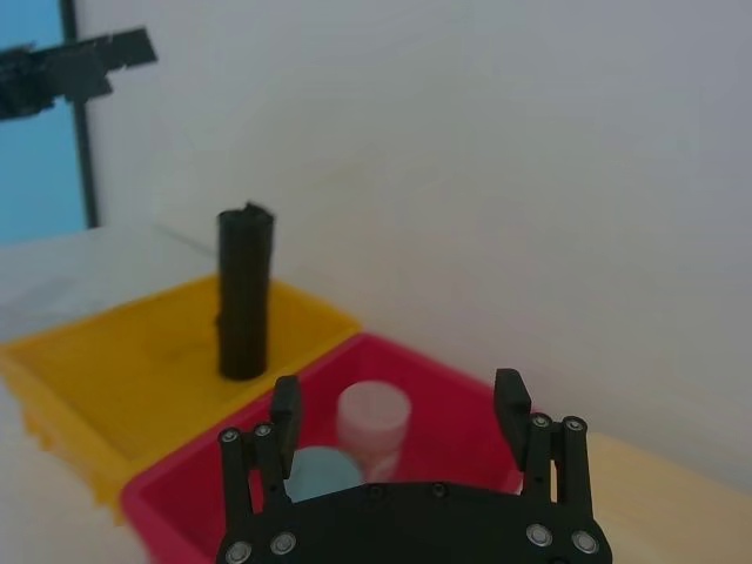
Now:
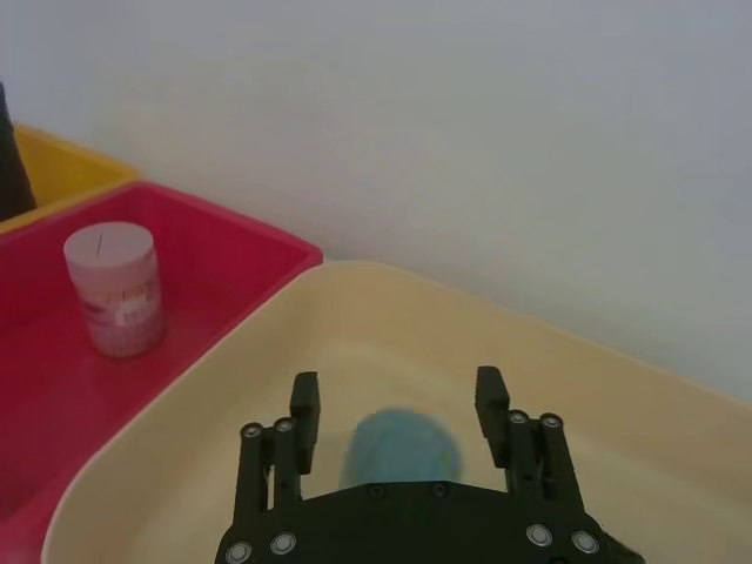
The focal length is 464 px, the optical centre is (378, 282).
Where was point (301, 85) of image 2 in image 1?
[487, 257]
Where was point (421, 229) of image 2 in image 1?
[593, 392]
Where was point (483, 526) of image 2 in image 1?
on the gripper
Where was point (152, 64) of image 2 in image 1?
[348, 229]
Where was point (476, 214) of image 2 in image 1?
[654, 384]
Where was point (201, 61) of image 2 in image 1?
[394, 231]
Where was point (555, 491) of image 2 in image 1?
on the gripper
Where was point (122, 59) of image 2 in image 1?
[322, 223]
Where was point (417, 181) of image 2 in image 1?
[593, 348]
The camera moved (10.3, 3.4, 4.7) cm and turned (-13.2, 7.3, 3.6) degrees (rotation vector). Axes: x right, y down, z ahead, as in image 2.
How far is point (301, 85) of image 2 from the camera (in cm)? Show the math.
Match in image 1: (487, 257)
Lens distortion: small
Without the rotation = (487, 257) rotated by (13.2, -7.3, -3.6) degrees = (424, 143)
Shift in x = 424 - 301 = 123 px
Pixels from centre = 424 - 378 = 46 px
Depth = (focal length · move right - pixels from centre · move ahead) / shift = (464 · 10.3 - 46 · 4.7) / 123 = (4779.2 - 216.2) / 123 = 4563 / 123 = 37.1 cm
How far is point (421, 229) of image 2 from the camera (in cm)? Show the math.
Match in image 1: (593, 392)
Lens distortion: small
Without the rotation = (593, 392) rotated by (13.2, -7.3, -3.6) degrees = (523, 270)
Shift in x = 523 - 421 = 102 px
Pixels from centre = 523 - 378 = 145 px
Depth = (focal length · move right - pixels from centre · move ahead) / shift = (464 · 10.3 - 145 · 4.7) / 102 = (4779.2 - 681.5) / 102 = 4097.7 / 102 = 40.2 cm
